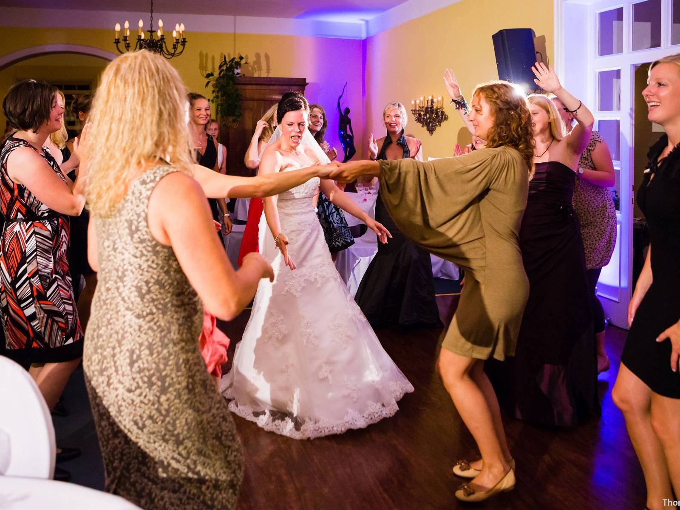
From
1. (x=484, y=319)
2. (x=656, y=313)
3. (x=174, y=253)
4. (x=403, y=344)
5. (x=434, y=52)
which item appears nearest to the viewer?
(x=174, y=253)

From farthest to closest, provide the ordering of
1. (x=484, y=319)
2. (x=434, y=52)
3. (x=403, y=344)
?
(x=434, y=52)
(x=403, y=344)
(x=484, y=319)

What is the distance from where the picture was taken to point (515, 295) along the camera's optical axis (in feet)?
7.46

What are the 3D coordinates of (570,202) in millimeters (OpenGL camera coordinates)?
(1154, 264, -3182)

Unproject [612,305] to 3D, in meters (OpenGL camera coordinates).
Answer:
(2.07, -0.38, -4.83)

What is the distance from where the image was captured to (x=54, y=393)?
2.59 metres

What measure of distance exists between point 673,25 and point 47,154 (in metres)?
3.99

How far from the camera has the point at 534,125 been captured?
325 cm

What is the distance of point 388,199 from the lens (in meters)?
2.23

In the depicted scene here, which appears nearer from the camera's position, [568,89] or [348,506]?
[348,506]

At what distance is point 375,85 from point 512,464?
7.97 m

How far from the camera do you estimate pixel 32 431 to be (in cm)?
112

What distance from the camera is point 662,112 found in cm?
195

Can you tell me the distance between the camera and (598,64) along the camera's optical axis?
16.6ft

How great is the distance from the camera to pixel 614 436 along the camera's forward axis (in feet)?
9.52

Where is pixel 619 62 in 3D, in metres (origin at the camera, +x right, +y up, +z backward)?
(2.10, 1.45, -4.78)

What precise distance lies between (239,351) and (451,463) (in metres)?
1.24

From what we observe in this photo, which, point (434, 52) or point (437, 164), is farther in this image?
point (434, 52)

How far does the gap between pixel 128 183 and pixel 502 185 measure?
134 cm

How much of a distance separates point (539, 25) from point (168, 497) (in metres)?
5.27

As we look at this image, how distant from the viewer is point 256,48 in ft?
31.4

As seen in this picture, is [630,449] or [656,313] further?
[630,449]

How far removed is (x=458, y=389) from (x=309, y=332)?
0.95m
